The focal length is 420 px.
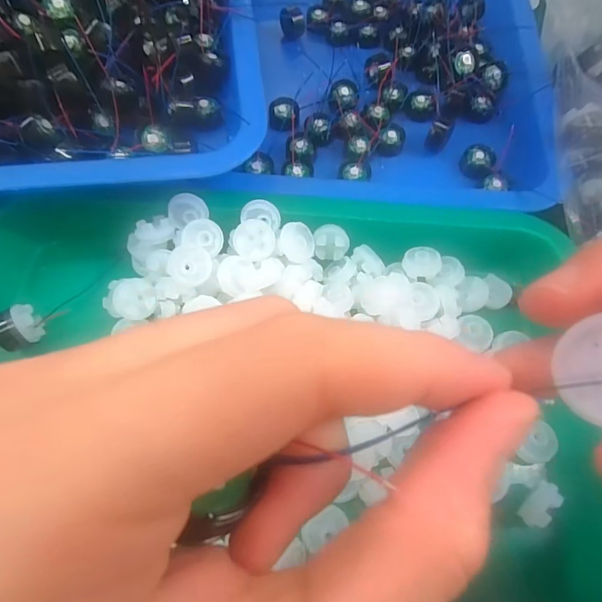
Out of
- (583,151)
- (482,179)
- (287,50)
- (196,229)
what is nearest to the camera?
(196,229)

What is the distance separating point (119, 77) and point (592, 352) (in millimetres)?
254

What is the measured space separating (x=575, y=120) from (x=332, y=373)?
279mm

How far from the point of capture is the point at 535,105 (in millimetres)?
273

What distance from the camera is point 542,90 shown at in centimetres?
27.0

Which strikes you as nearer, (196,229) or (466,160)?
(196,229)

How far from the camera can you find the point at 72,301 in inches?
9.38

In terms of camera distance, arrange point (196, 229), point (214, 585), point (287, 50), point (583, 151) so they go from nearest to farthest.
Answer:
1. point (214, 585)
2. point (196, 229)
3. point (583, 151)
4. point (287, 50)

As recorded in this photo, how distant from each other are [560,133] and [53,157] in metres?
0.29

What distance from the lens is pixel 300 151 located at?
280 mm

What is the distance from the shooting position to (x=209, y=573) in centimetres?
6.0

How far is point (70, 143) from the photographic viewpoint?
0.22 metres

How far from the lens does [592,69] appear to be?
0.871ft

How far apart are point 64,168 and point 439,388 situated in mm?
219

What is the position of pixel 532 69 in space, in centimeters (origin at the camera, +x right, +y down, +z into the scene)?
(15.6, -15.6, 28.5)

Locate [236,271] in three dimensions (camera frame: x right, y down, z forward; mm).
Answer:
(-33, -15, 215)

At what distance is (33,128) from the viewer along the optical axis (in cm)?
21.6

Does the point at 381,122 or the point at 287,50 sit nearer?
the point at 381,122

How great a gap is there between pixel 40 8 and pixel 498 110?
294 millimetres

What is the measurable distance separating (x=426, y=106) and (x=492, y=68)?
0.175ft

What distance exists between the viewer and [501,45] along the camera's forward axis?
0.31m

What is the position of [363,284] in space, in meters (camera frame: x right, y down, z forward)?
(0.034, -0.009, 0.232)

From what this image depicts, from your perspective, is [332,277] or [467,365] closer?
[467,365]
